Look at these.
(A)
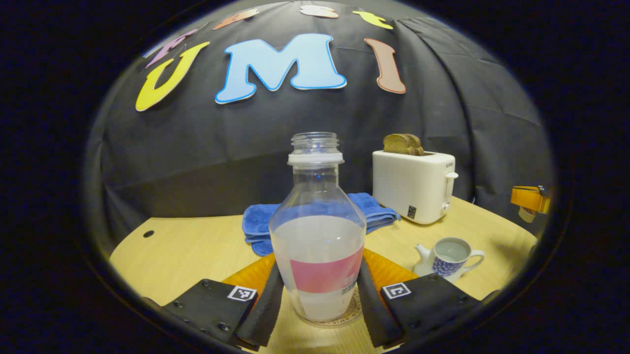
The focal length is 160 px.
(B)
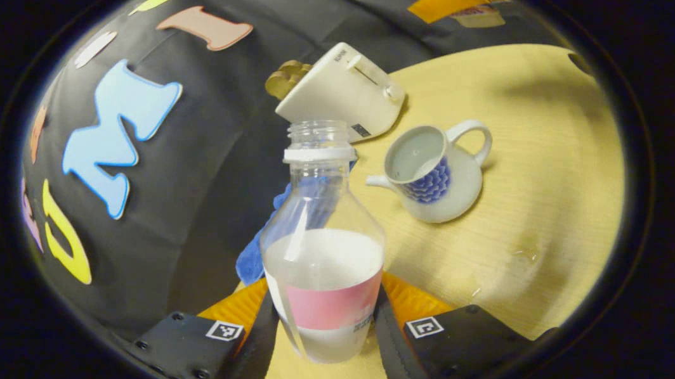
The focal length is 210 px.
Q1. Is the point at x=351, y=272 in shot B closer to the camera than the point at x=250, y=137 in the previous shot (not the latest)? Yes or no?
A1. Yes.

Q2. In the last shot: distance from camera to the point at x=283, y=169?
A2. About 18.4 inches.

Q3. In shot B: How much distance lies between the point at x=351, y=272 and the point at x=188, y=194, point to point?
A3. About 17.5 inches.

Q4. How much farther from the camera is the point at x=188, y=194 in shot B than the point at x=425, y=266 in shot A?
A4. 8.7 inches.

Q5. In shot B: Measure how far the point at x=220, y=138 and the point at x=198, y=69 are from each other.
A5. About 8.3 inches.

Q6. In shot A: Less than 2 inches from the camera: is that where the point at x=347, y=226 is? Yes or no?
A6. No.

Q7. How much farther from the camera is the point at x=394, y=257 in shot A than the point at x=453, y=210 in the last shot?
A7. 2.8 inches.

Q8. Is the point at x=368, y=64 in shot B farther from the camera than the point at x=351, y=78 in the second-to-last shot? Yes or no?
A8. No.

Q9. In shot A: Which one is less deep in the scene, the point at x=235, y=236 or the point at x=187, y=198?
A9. The point at x=235, y=236.

